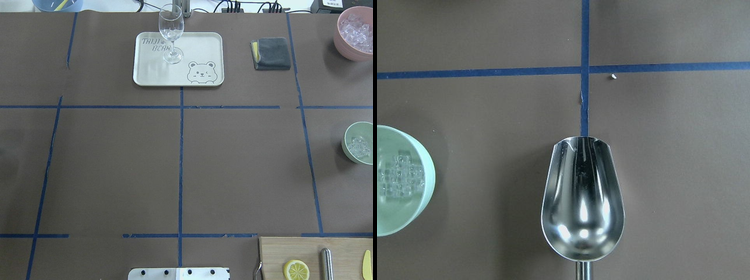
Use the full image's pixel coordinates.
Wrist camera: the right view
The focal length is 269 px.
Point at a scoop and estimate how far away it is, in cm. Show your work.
Position in the image: (581, 198)
Edges: (582, 136), (582, 262)
Apparent size = 262 - 136 = 126 px
Real size ~ 14.9 cm
Depth = focal length * real size / apparent size = 269 * 14.9 / 126 = 31.8 cm
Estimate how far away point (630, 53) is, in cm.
35.5
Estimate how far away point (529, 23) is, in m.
0.372
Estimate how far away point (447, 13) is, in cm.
38.6
